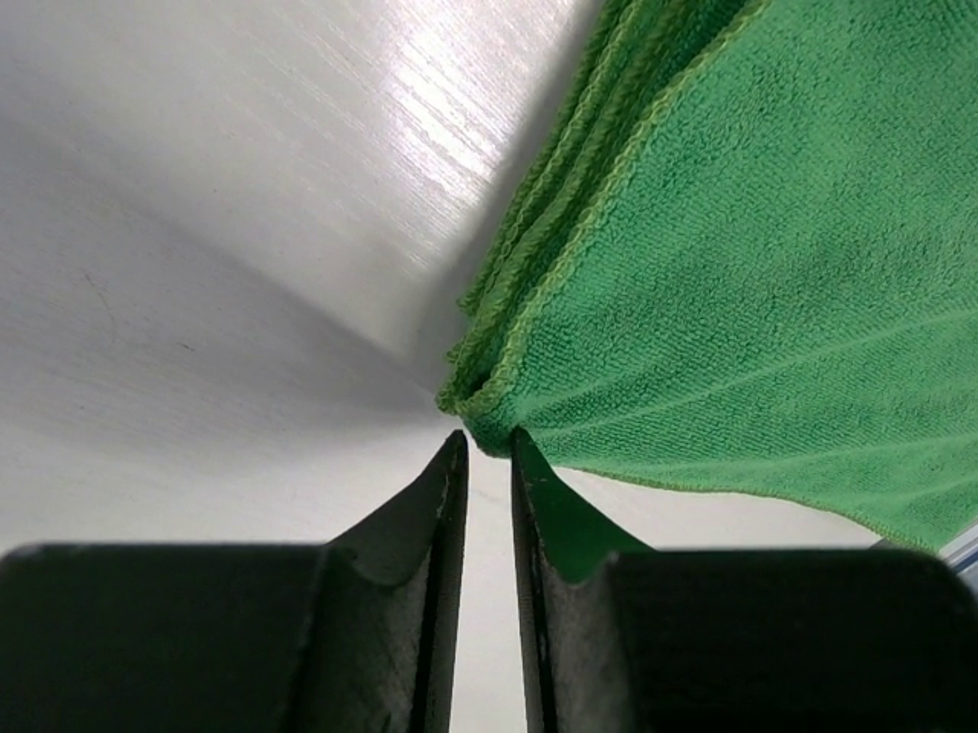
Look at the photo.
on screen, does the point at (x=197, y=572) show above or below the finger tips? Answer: below
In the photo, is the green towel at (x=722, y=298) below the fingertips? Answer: no
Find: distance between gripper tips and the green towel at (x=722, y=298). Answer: 66 mm
